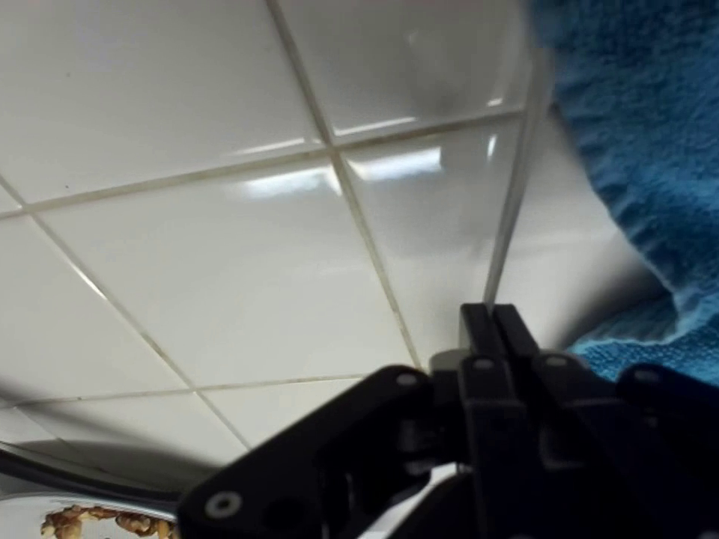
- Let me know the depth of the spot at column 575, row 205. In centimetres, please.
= 16.0
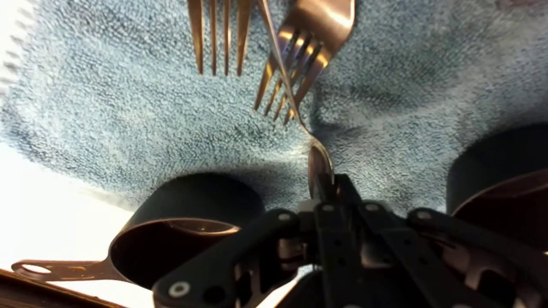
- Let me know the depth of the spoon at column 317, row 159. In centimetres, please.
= 18.0
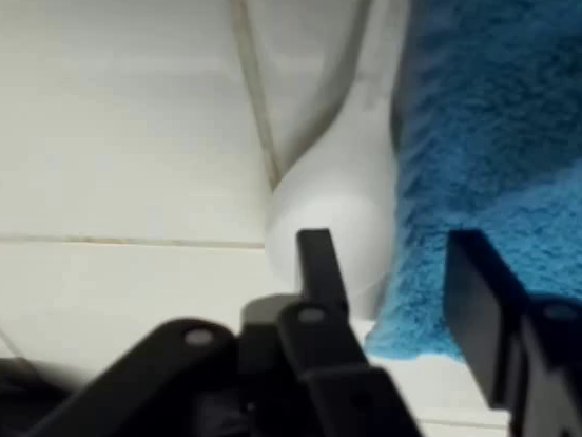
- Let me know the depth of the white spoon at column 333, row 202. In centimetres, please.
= 17.0
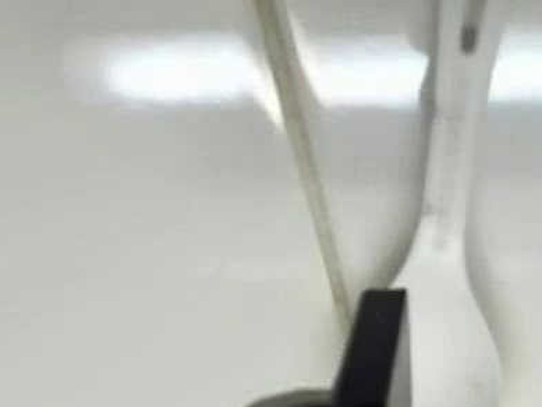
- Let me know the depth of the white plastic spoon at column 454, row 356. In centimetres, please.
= 19.8
